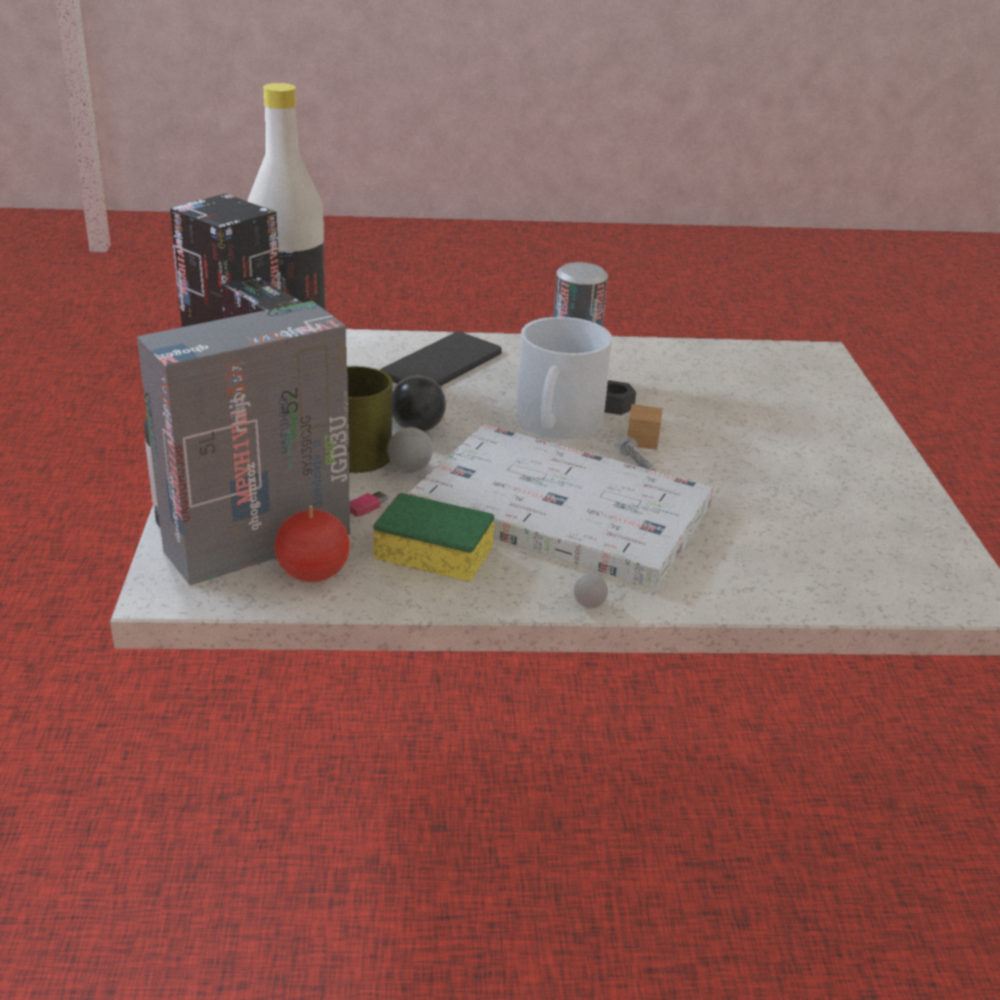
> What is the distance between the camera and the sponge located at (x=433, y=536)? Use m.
0.977 meters
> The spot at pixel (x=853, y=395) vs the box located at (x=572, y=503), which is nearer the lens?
The box located at (x=572, y=503)
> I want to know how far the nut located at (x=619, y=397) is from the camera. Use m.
1.242 meters
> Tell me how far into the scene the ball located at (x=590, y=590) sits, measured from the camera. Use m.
0.947 meters
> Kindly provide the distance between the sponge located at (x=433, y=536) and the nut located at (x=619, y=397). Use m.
0.348 meters
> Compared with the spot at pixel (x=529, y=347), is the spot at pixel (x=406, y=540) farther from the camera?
No
